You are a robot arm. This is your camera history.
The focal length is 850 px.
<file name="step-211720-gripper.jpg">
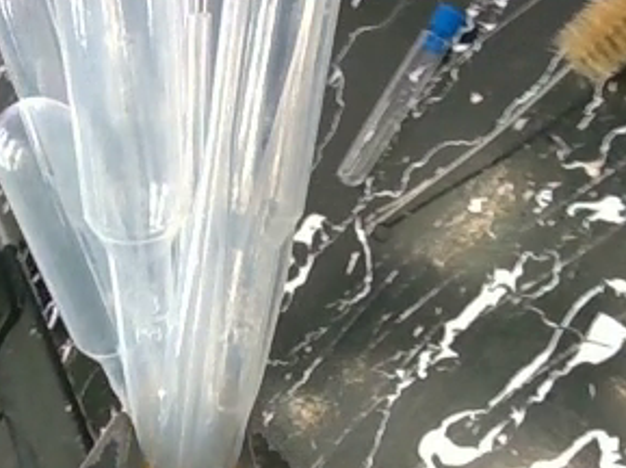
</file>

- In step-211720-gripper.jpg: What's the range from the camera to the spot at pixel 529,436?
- 31.9 cm
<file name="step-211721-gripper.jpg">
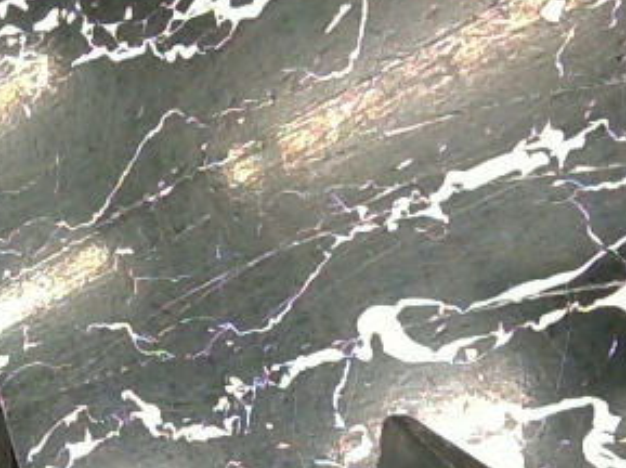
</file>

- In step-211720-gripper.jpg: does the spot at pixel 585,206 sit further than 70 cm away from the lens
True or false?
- false
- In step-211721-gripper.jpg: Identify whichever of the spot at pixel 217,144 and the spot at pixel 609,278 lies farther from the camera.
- the spot at pixel 217,144
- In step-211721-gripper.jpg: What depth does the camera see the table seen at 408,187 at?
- 26.4 cm
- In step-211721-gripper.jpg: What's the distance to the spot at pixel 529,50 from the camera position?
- 24.8 cm
